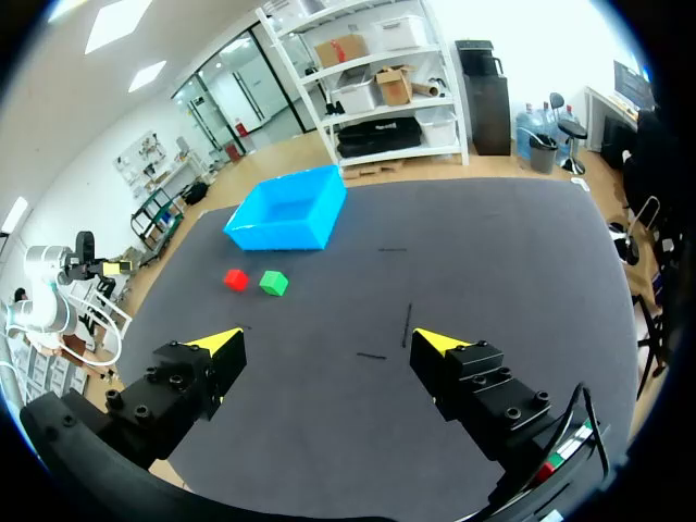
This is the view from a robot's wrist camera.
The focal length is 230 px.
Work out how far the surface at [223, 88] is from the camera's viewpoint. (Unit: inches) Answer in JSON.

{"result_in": 119.9}

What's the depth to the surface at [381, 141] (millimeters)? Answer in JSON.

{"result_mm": 1687}

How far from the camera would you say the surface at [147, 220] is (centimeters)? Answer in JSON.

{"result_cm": 309.8}

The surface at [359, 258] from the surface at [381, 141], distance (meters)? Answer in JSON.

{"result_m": 1.643}

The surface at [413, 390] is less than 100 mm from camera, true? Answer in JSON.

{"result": false}

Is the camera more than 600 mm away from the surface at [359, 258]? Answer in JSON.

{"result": false}

